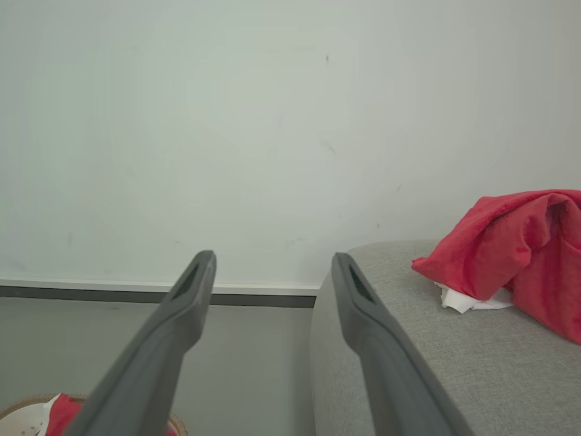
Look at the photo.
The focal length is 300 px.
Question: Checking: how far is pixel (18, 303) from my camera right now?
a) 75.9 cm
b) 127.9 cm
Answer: a

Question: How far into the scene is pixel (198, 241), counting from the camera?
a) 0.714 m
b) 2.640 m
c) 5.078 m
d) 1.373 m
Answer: a

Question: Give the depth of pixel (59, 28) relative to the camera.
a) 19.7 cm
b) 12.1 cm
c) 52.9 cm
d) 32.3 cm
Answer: c

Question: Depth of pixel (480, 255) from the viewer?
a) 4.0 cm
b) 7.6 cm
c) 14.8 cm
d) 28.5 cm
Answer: d

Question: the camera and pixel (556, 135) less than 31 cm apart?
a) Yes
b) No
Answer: b

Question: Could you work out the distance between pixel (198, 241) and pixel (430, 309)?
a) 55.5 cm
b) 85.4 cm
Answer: a

